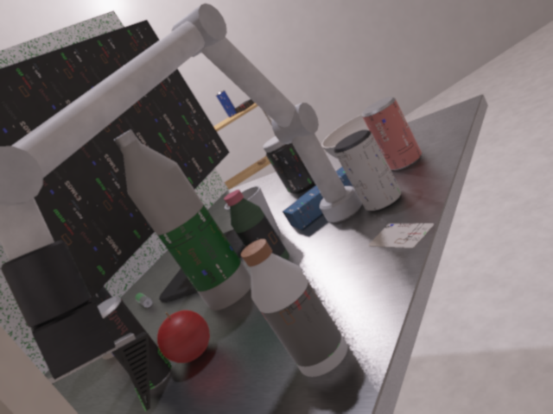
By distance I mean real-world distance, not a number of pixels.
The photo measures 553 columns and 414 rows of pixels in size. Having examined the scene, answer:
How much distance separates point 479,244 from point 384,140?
129.2 centimetres

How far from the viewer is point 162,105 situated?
1071 mm

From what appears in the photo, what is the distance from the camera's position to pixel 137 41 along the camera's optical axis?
1.07m

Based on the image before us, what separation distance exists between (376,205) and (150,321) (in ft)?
1.51

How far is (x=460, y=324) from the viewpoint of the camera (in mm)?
1680

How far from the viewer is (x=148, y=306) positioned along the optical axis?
3.289 ft

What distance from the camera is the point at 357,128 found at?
1.18m

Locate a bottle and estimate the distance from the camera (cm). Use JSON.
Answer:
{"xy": [294, 310], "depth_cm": 52.0}

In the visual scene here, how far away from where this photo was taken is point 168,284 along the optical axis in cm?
103.1

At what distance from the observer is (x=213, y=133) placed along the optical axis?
1202mm

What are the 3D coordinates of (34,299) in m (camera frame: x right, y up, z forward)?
(-0.213, -0.082, 0.447)

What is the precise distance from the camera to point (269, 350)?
25.25 inches

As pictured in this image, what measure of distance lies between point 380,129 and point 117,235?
48.8 cm

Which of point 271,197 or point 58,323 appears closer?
point 58,323

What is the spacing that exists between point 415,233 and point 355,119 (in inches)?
20.84

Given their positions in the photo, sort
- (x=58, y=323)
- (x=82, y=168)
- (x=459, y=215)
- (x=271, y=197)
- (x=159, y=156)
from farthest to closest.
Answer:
(x=459, y=215) → (x=271, y=197) → (x=82, y=168) → (x=159, y=156) → (x=58, y=323)

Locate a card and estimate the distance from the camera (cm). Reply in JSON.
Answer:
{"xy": [401, 235], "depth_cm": 71.8}

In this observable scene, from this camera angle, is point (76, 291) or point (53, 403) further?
point (76, 291)

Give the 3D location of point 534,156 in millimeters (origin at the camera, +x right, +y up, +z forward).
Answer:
(1214, 238, 2396)
